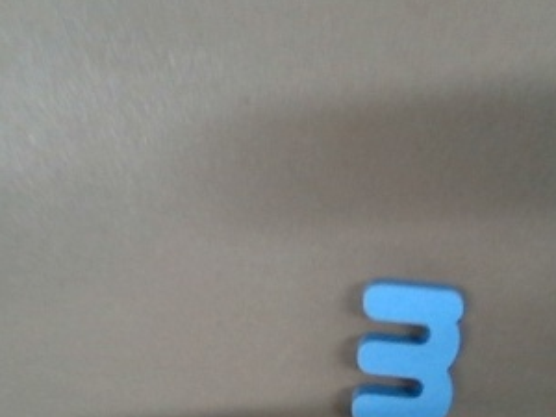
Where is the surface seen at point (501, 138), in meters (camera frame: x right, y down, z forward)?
(0.054, -0.017, 0.175)

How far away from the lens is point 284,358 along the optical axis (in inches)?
7.32

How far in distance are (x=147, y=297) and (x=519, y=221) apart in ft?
0.316

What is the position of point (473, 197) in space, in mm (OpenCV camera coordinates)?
(48, -3, 177)

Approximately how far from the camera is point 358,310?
183mm

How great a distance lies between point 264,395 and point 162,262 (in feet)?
0.145

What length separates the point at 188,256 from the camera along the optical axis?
0.184 metres

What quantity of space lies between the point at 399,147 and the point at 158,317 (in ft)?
0.247

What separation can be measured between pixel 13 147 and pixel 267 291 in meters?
0.074

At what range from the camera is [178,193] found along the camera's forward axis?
0.182 m

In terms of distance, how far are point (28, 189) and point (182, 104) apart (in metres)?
0.045

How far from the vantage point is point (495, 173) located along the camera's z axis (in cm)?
17.6

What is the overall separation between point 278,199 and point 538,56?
0.233ft

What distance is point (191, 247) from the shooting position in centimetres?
18.4

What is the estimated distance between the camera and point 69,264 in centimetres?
18.7

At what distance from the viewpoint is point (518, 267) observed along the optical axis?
0.586 ft

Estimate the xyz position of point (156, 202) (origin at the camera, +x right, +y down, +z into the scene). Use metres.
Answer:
(-0.031, -0.001, 0.183)

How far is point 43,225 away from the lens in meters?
0.186
